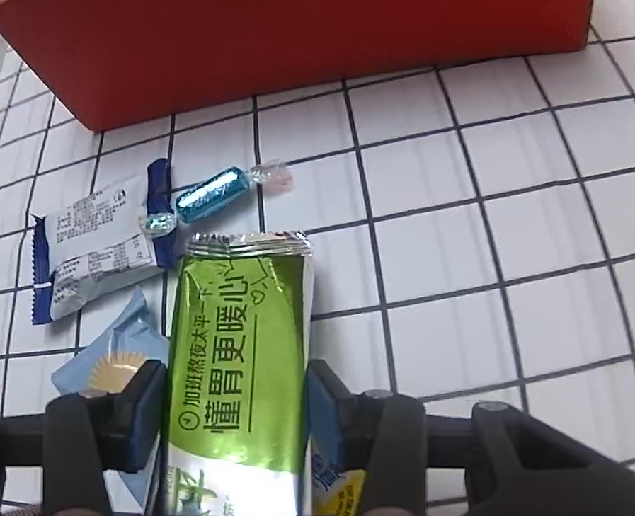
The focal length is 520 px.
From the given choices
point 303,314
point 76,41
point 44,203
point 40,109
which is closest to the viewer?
point 303,314

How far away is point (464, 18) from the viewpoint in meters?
0.213

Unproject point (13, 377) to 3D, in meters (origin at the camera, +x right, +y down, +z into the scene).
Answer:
(-0.150, 0.061, 0.228)

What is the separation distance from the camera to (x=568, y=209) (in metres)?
0.201

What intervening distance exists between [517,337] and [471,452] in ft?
0.354

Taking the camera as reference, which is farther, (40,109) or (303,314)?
(40,109)

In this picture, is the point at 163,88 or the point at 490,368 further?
the point at 163,88

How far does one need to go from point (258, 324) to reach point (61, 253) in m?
0.135

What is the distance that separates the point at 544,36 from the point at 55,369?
0.930ft

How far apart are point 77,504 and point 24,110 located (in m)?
0.340

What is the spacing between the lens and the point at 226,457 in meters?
0.123

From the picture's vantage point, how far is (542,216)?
7.95 inches

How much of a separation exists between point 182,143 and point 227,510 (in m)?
0.197

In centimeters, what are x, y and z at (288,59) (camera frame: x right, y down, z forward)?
(-1.2, -9.4, 23.9)

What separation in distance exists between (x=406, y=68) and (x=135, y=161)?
14.9cm

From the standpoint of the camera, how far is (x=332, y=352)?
200 mm

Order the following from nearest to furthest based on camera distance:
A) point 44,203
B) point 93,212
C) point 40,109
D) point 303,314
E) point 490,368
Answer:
point 303,314, point 490,368, point 93,212, point 44,203, point 40,109

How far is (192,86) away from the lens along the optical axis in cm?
25.3

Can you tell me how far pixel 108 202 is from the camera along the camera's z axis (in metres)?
0.240

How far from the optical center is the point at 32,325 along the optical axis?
23.8cm

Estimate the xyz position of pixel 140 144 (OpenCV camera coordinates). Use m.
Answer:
(-0.095, -0.062, 0.271)

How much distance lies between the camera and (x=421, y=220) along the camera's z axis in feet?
0.703

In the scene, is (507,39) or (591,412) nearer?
(591,412)
